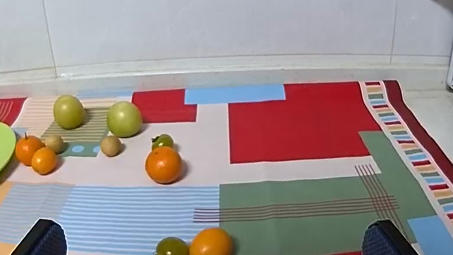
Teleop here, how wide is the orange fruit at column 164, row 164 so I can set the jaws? 0.040 metres.
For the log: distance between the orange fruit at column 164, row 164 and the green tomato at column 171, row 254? 0.119 metres.
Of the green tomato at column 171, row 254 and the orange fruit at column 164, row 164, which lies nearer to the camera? The green tomato.
